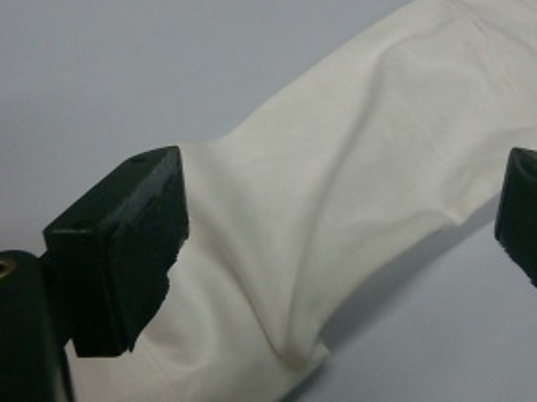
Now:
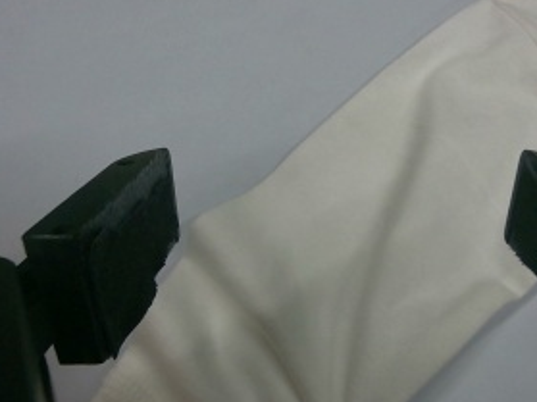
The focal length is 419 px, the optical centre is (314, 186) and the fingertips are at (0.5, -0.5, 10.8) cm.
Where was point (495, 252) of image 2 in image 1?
[437, 189]
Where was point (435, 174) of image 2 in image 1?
[385, 125]
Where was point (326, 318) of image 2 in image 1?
[281, 240]
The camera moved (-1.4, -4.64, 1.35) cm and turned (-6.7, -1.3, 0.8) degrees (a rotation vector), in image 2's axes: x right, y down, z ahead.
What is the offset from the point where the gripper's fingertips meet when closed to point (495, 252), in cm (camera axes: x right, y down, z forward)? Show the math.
Match in image 1: (437, 189)
Lens distortion: small
Corrected for the turn = (437, 189) rotated by (6.7, 1.3, -0.8) degrees = (448, 138)
Parallax in y = 138 - 252 = -114 px
Pixels from centre = 138 - 186 = -48 px
Depth = (focal length * move down - pixels from centre * move ahead) / parallax = (419 * (-4.64) - (-48) * 1.35) / (-114) = (-1944.16 - (-64.8)) / (-114) = -1879.36 / (-114) = 16.5 cm
Right of the camera = (x - centre x) * depth / focal length = (495 - 314) * 16.5 / 419 = 7.1 cm
Down from the camera = (y - centre y) * depth / focal length = (252 - 186) * 16.5 / 419 = 2.6 cm
From the fingertips = (right, down, depth) - fingertips = (7.1, 2.6, 16.5) - (0.5, -0.5, 10.8) = (6.6, 3.1, 5.7) cm
Between the fingers? no
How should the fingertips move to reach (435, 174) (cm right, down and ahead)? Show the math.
Match in image 1: (385, 125)
Lens distortion: small
Corrected for the turn = (385, 125) rotated by (6.7, 1.3, -0.8) degrees = (395, 72)
Parallax in y = 72 - 174 = -102 px
Pixels from centre = 72 - 186 = -114 px
Depth = (focal length * move down - pixels from centre * move ahead) / parallax = (419 * (-4.64) - (-114) * 1.35) / (-102) = (-1944.16 - (-153.9)) / (-102) = -1790.26 / (-102) = 17.6 cm
Right of the camera = (x - centre x) * depth / focal length = (435 - 314) * 17.6 / 419 = 5.1 cm
Down from the camera = (y - centre y) * depth / focal length = (174 - 186) * 17.6 / 419 = -0.5 cm
From the fingertips = (right, down, depth) - fingertips = (5.1, -0.5, 17.6) - (0.5, -0.5, 10.8) = (4.6, 0.0, 6.8) cm
Between the fingers? no
